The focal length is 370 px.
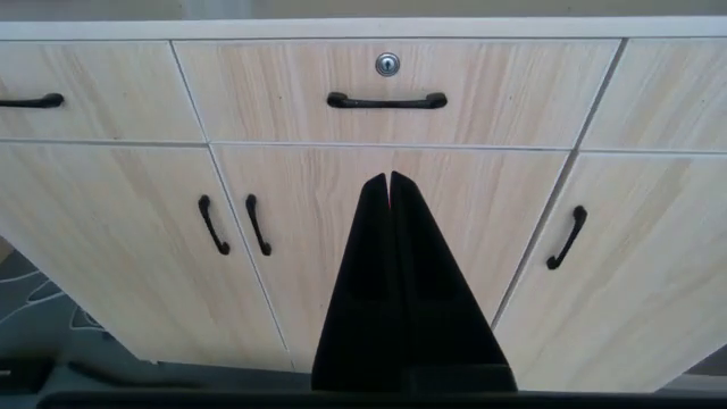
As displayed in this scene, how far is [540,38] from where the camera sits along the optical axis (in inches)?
11.19

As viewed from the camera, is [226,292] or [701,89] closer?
[701,89]

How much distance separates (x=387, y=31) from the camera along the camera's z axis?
0.279 metres

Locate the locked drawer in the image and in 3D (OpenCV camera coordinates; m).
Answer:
(387, 64), at (0.021, -0.115, 0.299)

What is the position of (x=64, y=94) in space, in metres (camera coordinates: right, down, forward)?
(-0.264, -0.099, 0.326)

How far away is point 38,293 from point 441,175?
1421 millimetres

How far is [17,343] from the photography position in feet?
3.620

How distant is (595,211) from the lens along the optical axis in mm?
444

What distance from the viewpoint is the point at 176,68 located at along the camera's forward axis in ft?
0.997

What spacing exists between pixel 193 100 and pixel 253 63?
71 millimetres

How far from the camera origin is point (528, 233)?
0.474m

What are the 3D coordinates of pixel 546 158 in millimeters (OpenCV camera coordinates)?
(190, -49, 378)

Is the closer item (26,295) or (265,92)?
(265,92)

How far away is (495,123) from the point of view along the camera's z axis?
1.126ft

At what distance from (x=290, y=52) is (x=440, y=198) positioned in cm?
22.6

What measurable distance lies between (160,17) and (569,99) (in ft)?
1.121

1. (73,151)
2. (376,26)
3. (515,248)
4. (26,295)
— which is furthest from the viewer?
(26,295)

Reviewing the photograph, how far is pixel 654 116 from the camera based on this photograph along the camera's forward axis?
34.2 cm
